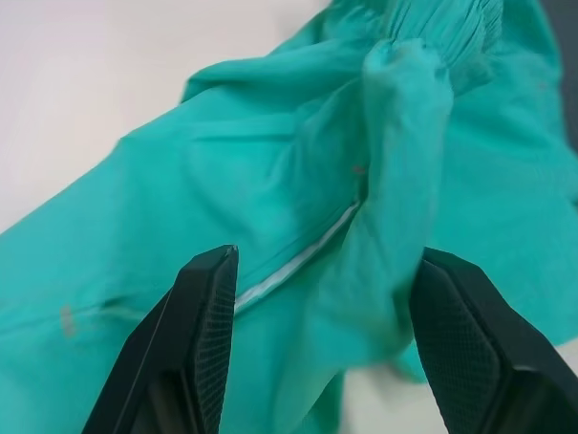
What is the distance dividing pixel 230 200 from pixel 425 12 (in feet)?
0.287

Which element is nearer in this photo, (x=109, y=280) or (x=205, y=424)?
(x=205, y=424)

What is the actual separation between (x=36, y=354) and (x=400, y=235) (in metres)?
0.126

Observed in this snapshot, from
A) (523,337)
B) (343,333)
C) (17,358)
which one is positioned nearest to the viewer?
(523,337)

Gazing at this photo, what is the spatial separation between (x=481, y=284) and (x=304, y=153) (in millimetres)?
87

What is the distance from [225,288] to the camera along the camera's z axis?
0.276 feet

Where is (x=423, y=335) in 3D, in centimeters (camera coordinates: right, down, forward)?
(2.9, 2.6, 8.2)

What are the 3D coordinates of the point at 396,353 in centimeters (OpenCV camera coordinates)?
(2.6, 3.3, 9.1)

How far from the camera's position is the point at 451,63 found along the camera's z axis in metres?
0.106

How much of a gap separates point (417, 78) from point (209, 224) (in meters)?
0.089

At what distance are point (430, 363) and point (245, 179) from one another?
97 mm

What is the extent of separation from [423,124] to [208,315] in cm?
6.0

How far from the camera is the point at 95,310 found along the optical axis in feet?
0.419

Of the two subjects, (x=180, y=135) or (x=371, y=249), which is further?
(x=180, y=135)

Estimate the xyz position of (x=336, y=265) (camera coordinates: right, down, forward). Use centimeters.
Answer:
(1.1, 1.1, 8.6)

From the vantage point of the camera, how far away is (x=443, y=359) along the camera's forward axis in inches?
2.93

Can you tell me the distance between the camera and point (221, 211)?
0.468ft

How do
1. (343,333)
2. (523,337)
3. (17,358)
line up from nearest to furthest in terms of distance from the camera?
(523,337) < (343,333) < (17,358)

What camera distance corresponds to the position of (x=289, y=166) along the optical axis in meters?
0.148

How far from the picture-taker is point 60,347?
126 millimetres

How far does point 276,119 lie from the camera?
0.163 meters

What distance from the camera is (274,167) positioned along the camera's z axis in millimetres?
150
